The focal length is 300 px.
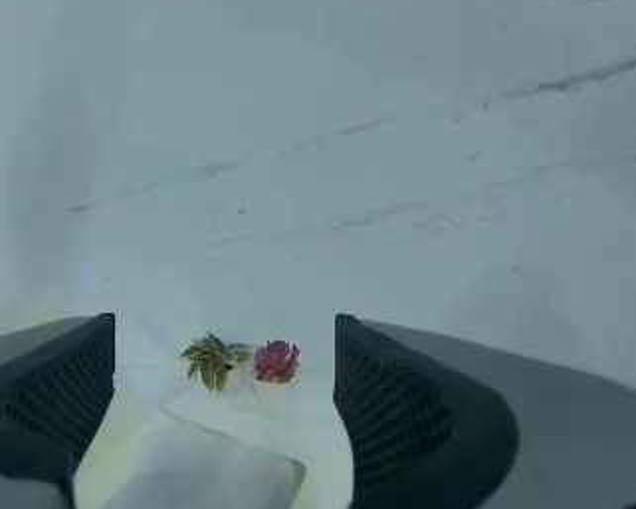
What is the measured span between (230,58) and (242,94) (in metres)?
0.052

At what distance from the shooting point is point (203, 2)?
28.4 cm

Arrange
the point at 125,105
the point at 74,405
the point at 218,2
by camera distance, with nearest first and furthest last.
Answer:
1. the point at 74,405
2. the point at 218,2
3. the point at 125,105

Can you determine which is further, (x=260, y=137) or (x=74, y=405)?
(x=260, y=137)

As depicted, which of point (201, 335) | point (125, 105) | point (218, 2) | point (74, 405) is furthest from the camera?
point (201, 335)

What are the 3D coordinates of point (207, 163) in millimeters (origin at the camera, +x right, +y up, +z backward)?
(-142, 116, -358)

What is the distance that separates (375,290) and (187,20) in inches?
17.29

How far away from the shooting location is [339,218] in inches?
14.69

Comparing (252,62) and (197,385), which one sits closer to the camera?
(252,62)

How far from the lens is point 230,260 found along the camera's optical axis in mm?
399

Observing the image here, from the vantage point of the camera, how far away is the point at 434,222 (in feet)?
1.207

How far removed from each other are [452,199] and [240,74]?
30.1 centimetres

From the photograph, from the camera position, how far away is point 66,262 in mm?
428

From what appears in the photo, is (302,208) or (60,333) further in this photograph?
(302,208)

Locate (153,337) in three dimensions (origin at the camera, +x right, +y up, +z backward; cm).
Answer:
(-25.8, -15.1, -45.4)

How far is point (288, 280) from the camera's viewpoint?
0.402 metres

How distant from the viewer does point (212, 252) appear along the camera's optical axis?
39.8cm

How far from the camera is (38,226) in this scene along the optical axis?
41.1 centimetres

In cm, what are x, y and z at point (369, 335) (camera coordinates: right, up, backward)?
(1.5, -2.4, -9.2)

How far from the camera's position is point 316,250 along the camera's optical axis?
15.24 inches

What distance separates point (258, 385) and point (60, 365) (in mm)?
349

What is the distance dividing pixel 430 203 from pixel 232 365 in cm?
31.6

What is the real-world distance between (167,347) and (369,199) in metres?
0.384
